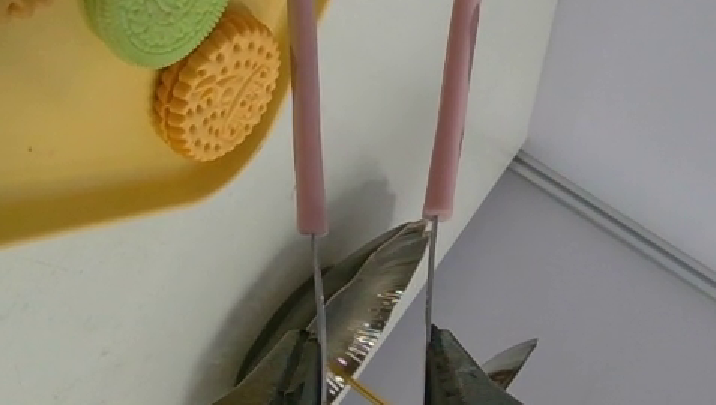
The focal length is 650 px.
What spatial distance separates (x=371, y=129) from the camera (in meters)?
0.379

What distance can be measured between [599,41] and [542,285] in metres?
0.413

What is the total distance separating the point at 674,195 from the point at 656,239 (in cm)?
13.5

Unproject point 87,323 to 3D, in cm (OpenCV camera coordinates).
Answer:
(-10.1, 4.6, 24.4)

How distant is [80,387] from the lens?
0.876ft

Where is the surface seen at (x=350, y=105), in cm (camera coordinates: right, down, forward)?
(-0.3, -4.8, 33.6)

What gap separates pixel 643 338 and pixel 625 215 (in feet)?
0.573

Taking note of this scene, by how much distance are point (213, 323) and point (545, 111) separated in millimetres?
540

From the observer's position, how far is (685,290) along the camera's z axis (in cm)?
89.5

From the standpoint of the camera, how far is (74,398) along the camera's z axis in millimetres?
267

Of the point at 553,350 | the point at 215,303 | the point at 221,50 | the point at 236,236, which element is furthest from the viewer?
the point at 553,350

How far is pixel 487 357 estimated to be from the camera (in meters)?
0.897

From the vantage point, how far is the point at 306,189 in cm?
13.6

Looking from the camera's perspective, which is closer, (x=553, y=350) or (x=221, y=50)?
(x=221, y=50)

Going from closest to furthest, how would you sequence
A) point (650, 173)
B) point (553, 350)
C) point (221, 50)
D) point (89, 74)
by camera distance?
point (89, 74), point (221, 50), point (650, 173), point (553, 350)

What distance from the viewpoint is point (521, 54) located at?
588mm

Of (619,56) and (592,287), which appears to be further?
(592,287)

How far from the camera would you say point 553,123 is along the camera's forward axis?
0.789 meters

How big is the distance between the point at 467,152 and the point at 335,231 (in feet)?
0.777

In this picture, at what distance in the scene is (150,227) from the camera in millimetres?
246

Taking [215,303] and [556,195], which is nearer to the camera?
[215,303]

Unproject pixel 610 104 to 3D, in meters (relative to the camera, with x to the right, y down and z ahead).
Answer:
(0.264, -0.102, 0.680)

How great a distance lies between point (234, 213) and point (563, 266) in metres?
0.718
